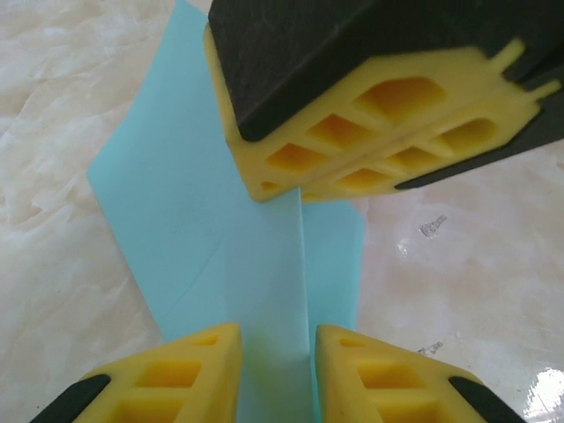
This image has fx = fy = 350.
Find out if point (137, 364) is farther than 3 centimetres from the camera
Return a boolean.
true

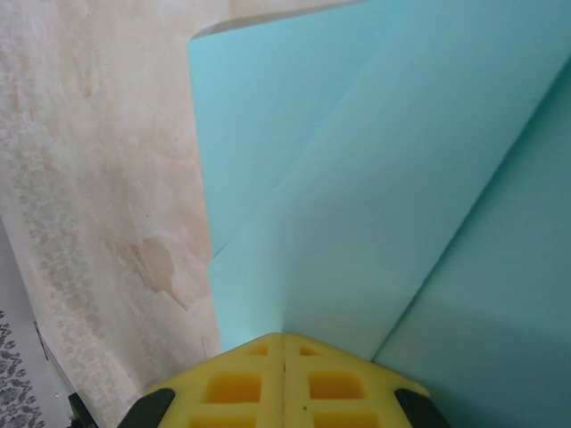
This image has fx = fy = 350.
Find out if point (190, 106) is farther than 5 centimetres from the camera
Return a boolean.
true

